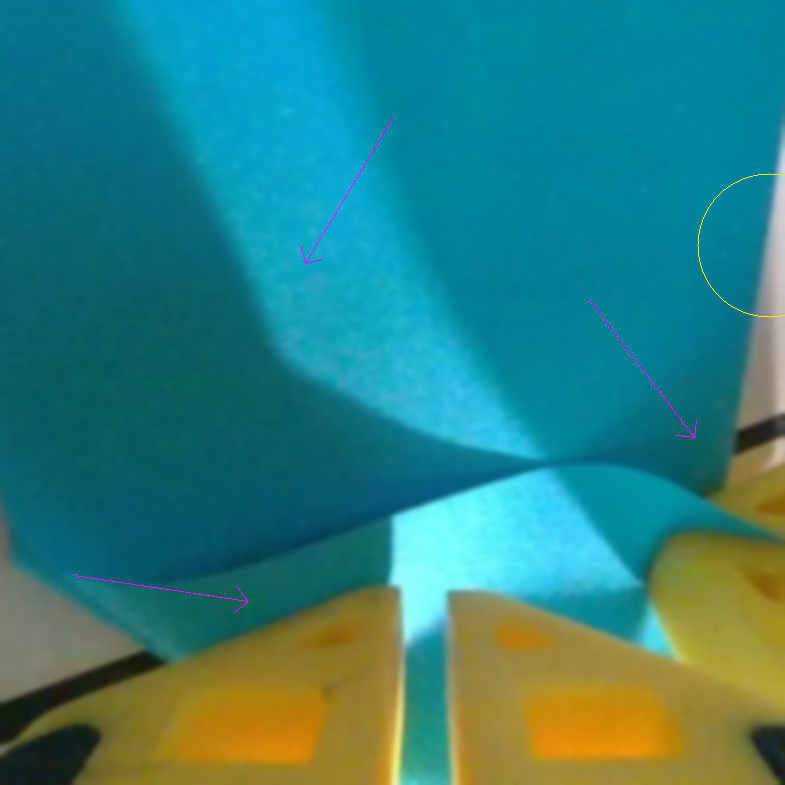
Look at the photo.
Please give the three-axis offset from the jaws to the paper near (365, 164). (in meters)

left 0.006 m / up 0.046 m / forward 0.016 m

